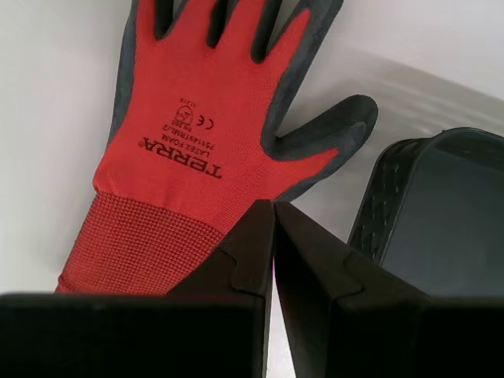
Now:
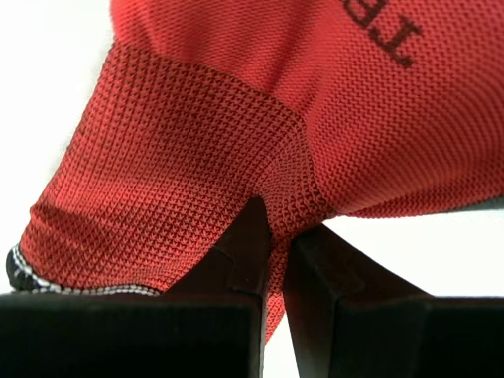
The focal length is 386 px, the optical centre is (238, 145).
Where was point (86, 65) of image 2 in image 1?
[59, 203]
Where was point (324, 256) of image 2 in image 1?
on the gripper
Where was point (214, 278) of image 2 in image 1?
on the gripper
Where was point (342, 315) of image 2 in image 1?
on the gripper
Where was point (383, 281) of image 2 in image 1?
on the gripper
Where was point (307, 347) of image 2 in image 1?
on the gripper
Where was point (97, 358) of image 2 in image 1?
on the gripper
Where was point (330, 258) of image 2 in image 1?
on the gripper
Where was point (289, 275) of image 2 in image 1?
on the gripper
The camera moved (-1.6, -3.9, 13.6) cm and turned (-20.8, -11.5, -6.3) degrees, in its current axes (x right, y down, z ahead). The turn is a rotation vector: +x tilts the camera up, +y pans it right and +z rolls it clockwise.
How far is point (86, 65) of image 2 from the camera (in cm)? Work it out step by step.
Same point in image 1: (59, 203)
Lens distortion: small
Without the rotation = (59, 203) rotated by (20.8, 11.5, 6.3) degrees = (147, 47)
Shift in x = 147 − 86 = 61 px
Pixels from centre = 147 − 238 = -91 px
Depth = (focal length × move right − pixels from centre × move ahead) ÷ shift = (386 × (-1.6) − (-91) × 13.6) ÷ 61 = (-617.6 − (-1237.6)) ÷ 61 = 620 ÷ 61 = 10.2 cm
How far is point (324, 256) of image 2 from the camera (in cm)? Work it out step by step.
Same point in image 1: it moves with the camera, so can't triangulate
Depth ≈ 7.1 cm
